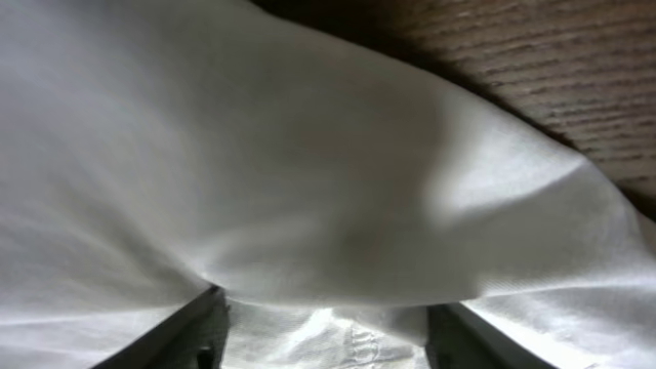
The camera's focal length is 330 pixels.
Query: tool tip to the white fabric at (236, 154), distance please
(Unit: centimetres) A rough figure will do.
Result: About 5 centimeters.
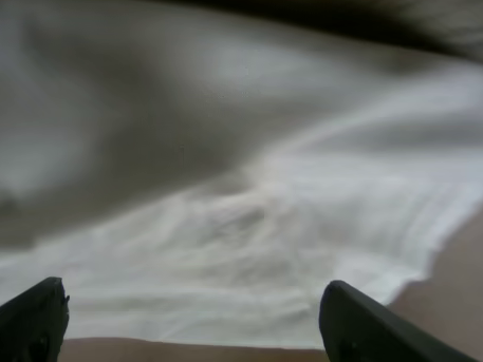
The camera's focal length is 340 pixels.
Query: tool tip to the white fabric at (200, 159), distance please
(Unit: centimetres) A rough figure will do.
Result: About 5 centimeters.
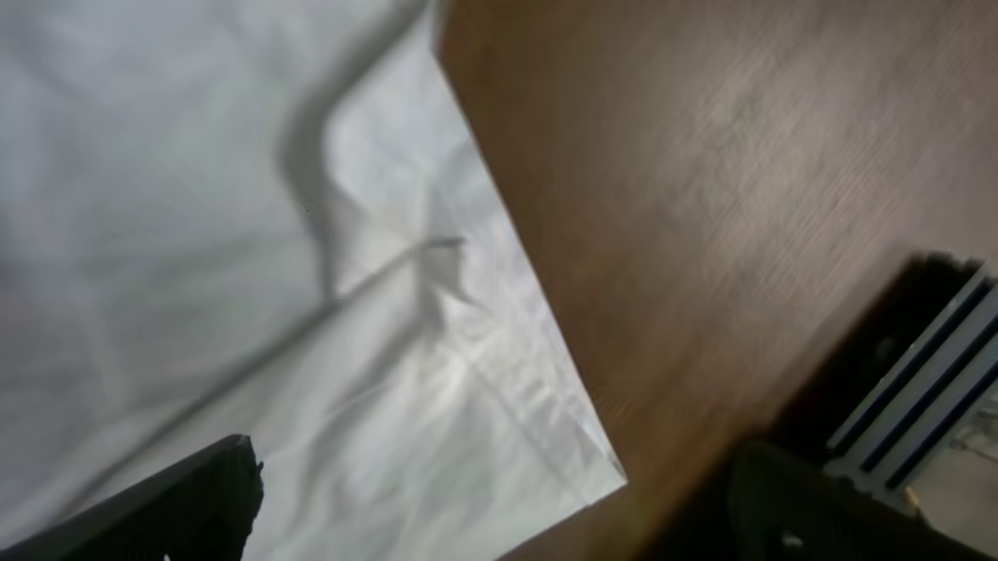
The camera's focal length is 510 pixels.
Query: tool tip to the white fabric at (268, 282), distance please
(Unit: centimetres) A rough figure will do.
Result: About 13 centimeters.
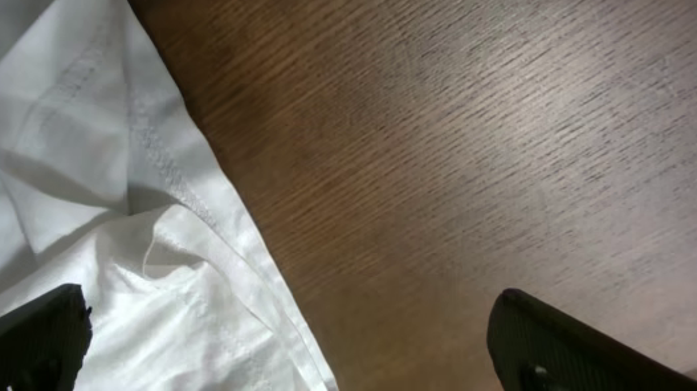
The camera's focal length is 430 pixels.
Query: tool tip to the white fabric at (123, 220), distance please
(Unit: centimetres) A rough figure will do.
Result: About 8 centimeters.
